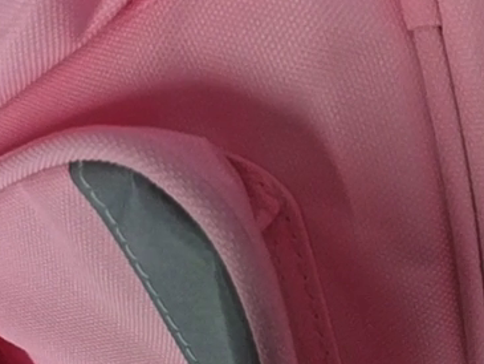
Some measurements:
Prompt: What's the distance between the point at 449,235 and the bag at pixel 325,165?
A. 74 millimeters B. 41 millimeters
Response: B

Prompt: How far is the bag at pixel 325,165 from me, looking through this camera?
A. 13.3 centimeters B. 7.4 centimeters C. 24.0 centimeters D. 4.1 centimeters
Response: A

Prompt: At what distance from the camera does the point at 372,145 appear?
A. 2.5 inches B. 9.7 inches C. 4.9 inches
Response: C

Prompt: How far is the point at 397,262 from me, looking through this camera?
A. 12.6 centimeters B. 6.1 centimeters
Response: A

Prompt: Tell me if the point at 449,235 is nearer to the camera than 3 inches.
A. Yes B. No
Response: B

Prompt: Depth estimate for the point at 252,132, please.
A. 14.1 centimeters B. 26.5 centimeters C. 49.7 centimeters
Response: A

